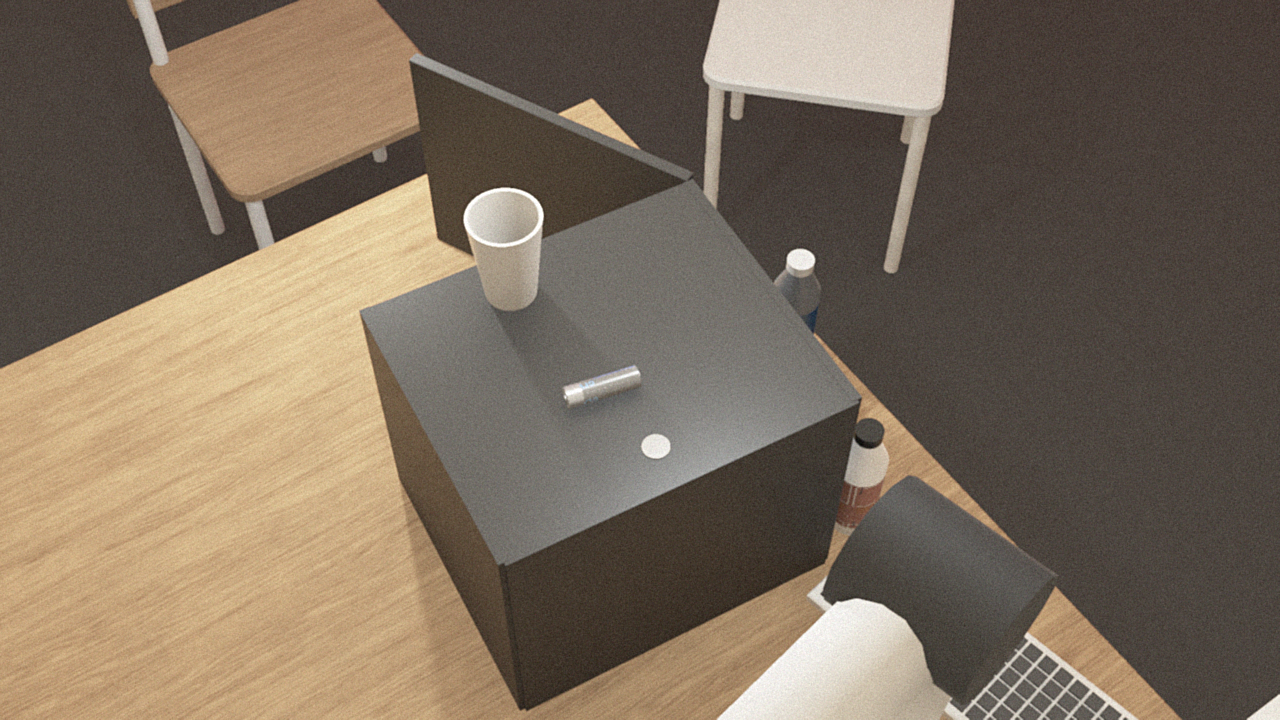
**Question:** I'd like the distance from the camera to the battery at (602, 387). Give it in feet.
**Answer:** The depth is 4.3 ft.

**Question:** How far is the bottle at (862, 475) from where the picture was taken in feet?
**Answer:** It's roughly 4.9 ft from the lens.

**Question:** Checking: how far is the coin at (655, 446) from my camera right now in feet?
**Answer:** 4.3 ft.

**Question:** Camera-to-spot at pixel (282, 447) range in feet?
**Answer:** It's 5.5 ft away.

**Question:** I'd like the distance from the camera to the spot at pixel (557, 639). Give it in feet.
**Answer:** About 4.6 ft.

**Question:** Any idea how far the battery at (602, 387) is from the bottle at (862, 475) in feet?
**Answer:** The distance is about 1.1 ft.

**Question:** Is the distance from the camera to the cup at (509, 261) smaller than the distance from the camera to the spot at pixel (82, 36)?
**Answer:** Yep

